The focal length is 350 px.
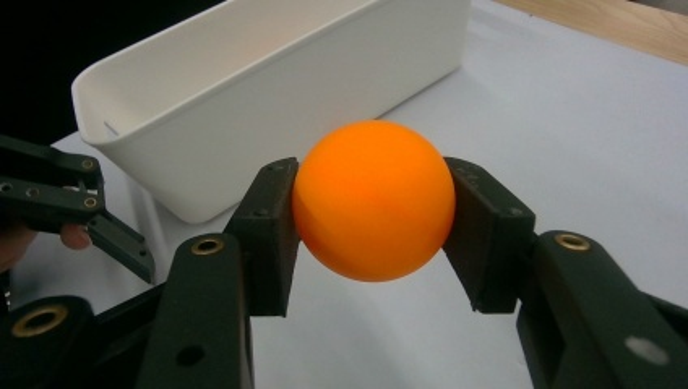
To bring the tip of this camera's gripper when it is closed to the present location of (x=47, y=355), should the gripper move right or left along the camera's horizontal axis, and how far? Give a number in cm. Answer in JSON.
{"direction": "left", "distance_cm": 5.1}

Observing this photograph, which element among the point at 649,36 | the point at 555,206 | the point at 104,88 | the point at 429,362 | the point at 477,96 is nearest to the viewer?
the point at 429,362

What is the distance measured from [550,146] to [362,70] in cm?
13.9

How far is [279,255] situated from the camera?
0.077 m

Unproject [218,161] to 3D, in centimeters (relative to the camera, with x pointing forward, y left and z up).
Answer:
(22.3, 7.9, 2.2)

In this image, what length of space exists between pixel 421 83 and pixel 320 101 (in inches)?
3.76

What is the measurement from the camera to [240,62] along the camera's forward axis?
0.929ft

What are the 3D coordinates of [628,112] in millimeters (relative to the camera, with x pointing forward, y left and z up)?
(244, -200, 58)

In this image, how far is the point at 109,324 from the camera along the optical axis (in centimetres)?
6.4

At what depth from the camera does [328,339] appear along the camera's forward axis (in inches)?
7.57

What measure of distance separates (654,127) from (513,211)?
238 mm

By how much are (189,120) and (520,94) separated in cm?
24.3

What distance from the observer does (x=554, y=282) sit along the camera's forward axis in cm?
6.4

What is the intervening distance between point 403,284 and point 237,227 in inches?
5.75

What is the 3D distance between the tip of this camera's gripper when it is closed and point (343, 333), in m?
0.105

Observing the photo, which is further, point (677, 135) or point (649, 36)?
point (649, 36)

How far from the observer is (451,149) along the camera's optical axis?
0.841ft

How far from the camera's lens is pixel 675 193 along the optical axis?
202 mm

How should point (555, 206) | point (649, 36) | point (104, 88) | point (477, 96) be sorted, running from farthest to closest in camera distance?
1. point (649, 36)
2. point (477, 96)
3. point (104, 88)
4. point (555, 206)

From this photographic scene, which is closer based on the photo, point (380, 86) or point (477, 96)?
point (380, 86)

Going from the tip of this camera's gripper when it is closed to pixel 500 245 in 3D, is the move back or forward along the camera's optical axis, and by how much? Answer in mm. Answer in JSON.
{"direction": "back", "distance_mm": 37}

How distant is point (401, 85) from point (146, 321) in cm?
24.7

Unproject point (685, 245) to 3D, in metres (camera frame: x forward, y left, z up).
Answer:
(0.184, -0.180, -0.026)

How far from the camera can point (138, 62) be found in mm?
245

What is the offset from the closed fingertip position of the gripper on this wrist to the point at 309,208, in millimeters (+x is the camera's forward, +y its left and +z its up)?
(-26, 17, 5)

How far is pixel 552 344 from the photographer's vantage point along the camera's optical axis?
6.6 cm

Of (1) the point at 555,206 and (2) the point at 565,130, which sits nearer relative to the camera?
(1) the point at 555,206
